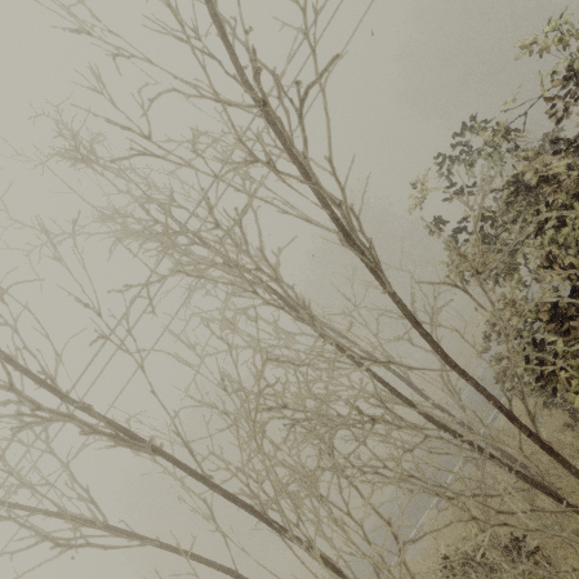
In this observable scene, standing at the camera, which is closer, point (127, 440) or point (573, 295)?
point (127, 440)

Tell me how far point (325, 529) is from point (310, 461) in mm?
7689

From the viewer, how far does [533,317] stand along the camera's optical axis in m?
5.95

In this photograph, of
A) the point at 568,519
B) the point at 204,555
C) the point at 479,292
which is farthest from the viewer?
the point at 204,555

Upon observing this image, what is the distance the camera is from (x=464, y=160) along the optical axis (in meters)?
7.61

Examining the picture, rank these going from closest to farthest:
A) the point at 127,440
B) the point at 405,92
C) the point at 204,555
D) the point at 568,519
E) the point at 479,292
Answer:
1. the point at 127,440
2. the point at 568,519
3. the point at 479,292
4. the point at 204,555
5. the point at 405,92

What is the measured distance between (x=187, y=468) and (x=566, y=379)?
14.9 ft

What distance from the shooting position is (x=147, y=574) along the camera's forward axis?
33.8m

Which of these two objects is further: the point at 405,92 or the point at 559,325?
the point at 405,92

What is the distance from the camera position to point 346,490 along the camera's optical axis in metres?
34.9

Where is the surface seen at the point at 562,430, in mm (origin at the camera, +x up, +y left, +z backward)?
(-3514, -6717, -10148)

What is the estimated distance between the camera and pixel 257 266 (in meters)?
5.33

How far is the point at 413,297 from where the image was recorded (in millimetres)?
10099

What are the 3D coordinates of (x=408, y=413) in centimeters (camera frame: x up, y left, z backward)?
(-960, -901, -3115)

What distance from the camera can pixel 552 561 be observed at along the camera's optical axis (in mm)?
7469

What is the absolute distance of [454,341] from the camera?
32728 millimetres
